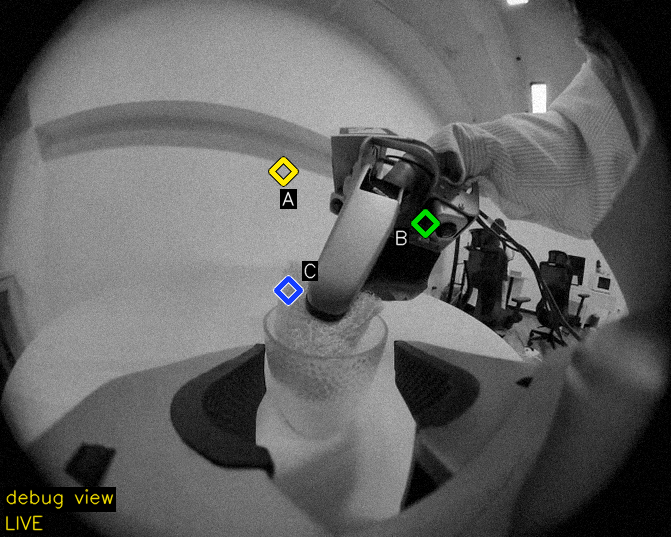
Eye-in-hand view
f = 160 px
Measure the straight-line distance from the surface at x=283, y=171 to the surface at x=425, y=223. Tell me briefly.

32.2 inches

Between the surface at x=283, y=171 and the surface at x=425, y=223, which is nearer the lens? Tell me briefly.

Should be the surface at x=425, y=223.

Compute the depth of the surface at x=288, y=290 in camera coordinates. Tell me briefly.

That's 3.5 inches.

